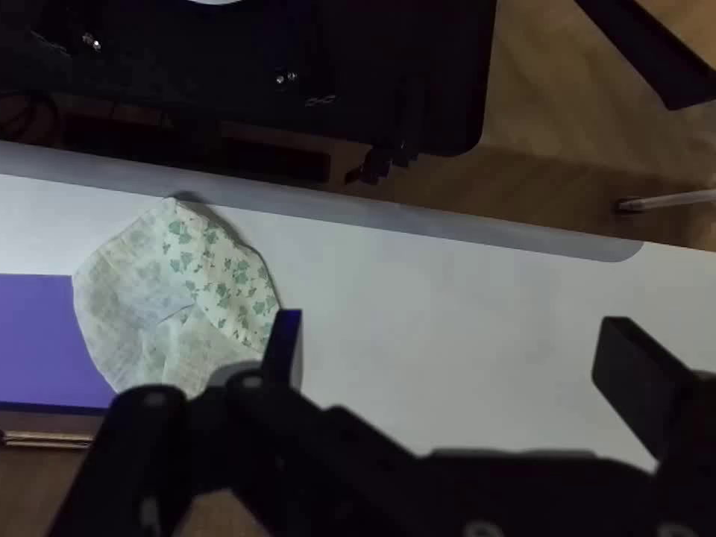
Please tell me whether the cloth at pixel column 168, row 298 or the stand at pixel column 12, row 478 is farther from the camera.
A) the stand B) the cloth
B)
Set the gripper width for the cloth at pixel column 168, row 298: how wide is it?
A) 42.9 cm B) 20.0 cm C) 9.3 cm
B)
